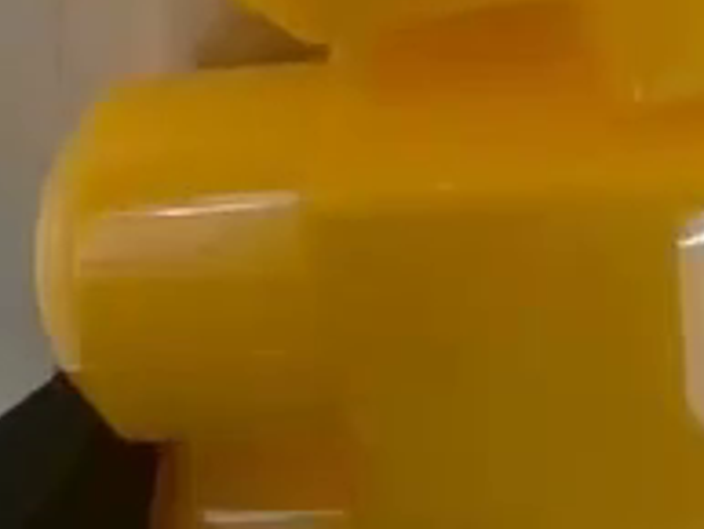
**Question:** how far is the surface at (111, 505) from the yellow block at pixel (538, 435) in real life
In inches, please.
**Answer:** That's roughly 1.2 inches.

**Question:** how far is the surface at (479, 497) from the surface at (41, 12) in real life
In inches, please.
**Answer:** That's roughly 1.9 inches.

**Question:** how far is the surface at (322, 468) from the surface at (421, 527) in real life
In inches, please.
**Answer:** That's roughly 0.3 inches.

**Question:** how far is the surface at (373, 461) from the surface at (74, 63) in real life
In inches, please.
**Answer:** That's roughly 1.5 inches.

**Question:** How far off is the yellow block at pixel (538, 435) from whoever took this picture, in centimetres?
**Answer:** Close to 7.6 centimetres.

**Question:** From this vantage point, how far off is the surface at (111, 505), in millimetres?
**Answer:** 83 millimetres or so.

